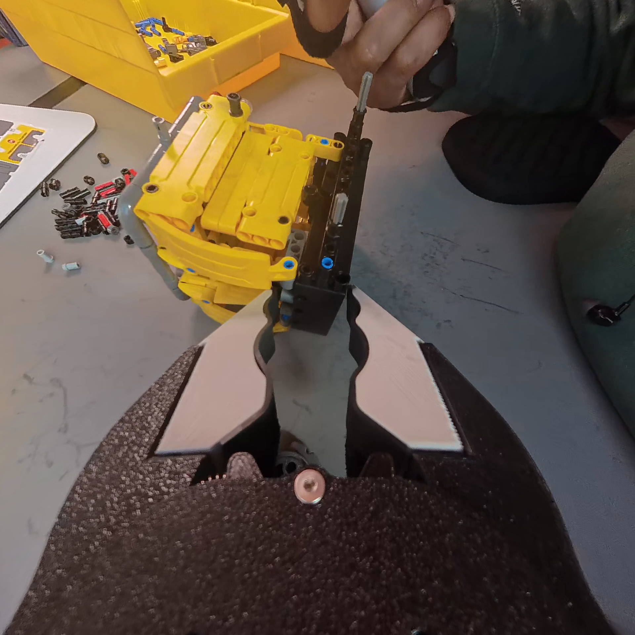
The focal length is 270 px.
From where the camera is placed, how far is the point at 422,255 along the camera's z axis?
222 millimetres

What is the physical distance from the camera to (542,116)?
0.29m

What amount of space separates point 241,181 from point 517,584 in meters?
0.16

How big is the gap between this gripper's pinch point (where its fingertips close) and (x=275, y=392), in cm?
6.9

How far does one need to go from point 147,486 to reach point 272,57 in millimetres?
474

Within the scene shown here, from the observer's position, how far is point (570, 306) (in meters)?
0.19

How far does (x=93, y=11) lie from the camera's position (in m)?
0.23

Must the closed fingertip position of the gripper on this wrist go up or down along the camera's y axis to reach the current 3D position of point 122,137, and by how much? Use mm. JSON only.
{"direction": "up", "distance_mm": 182}

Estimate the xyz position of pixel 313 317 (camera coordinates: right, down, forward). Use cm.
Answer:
(-0.2, 0.0, 14.1)

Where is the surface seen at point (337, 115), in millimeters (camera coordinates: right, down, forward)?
(24, -241, 319)

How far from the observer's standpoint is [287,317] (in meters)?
0.15

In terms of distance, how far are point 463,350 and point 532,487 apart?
140 millimetres

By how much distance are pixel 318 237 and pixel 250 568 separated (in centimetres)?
11.6

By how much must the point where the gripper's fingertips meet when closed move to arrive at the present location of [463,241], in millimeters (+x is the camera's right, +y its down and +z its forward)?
(127, -52, 78)

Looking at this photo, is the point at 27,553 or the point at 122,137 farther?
the point at 122,137

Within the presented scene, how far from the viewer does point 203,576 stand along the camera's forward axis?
4.1 cm

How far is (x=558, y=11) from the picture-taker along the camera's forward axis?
226mm

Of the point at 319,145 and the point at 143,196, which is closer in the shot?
the point at 143,196

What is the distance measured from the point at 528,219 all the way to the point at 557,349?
0.13 metres

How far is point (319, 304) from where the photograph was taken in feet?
0.42

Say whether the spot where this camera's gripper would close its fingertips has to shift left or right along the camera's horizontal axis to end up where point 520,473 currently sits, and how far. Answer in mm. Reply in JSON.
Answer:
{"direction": "right", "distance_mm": 44}

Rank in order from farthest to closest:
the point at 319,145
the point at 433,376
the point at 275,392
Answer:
1. the point at 275,392
2. the point at 319,145
3. the point at 433,376

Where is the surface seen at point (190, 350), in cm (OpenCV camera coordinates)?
(-4.4, 1.1, 9.2)

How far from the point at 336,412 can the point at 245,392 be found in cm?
10.0

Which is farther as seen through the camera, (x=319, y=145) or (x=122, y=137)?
(x=122, y=137)

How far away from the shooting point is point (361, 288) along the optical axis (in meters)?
0.21

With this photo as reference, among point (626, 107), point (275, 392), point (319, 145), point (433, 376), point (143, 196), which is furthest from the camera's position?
point (626, 107)
